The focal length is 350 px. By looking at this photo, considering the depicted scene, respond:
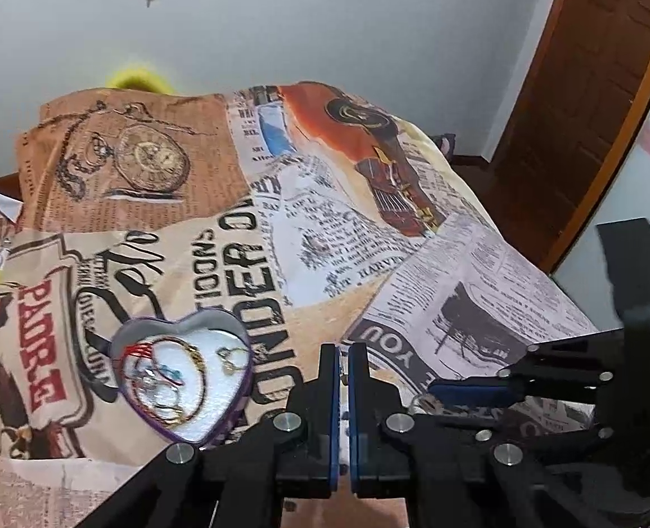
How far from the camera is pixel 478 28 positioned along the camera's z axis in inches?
55.35

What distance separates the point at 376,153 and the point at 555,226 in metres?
1.629

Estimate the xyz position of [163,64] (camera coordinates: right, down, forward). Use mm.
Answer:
(-616, -743, 1036)

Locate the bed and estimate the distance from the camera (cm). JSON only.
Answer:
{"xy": [323, 254], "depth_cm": 33.7}

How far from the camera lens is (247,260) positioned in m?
0.316

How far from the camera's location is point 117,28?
848 millimetres

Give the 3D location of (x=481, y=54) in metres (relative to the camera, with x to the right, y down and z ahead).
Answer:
(0.864, -1.190, 1.546)

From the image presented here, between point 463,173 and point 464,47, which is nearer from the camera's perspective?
point 464,47

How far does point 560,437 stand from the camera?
112 millimetres

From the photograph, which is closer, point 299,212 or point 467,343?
point 467,343

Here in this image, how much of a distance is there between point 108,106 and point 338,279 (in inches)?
19.21

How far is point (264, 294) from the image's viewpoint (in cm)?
29.3

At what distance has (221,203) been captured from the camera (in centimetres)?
47.6

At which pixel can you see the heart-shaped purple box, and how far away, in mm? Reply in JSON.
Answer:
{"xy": [182, 380], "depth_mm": 206}

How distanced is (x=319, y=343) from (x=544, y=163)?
2.018 meters

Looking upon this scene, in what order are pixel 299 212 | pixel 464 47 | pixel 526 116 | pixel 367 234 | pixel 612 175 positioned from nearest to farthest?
pixel 367 234 < pixel 299 212 < pixel 612 175 < pixel 464 47 < pixel 526 116

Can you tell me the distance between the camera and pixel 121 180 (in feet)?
1.360

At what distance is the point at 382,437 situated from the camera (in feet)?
0.247

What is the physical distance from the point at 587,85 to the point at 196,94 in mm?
1941
